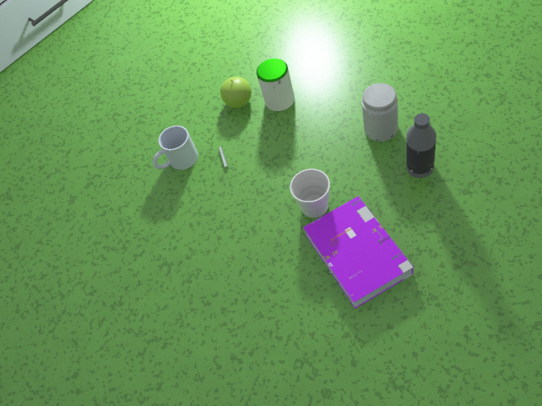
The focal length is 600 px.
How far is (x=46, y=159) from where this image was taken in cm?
150.1

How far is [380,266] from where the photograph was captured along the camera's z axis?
1143mm

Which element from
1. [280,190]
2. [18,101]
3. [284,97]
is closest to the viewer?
[280,190]

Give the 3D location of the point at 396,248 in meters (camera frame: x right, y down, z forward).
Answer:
(0.245, 0.089, 1.156)

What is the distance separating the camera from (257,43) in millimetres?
1583

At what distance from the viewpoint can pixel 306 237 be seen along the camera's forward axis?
1.24 metres

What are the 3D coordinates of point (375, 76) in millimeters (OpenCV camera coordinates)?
(255, -310, 1446)

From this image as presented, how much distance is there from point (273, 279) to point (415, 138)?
1.310ft

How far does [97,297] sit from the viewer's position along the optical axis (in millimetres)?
1263

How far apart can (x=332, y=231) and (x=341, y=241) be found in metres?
0.03

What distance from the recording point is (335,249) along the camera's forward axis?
1.18 m

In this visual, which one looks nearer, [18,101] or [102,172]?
[102,172]

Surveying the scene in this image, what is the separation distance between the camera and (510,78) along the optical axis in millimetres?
1365

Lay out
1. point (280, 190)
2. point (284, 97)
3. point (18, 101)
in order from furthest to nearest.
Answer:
1. point (18, 101)
2. point (284, 97)
3. point (280, 190)

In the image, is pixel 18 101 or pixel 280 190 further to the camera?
pixel 18 101

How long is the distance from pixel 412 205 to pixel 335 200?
0.532ft

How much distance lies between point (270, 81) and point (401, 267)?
0.52m

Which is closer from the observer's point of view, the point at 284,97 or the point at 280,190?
the point at 280,190

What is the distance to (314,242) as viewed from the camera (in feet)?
3.93

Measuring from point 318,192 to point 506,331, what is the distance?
0.47 m

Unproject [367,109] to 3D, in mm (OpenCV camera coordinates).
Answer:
(206, -199, 1266)

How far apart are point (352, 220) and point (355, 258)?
86 millimetres

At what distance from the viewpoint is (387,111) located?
1.25 metres
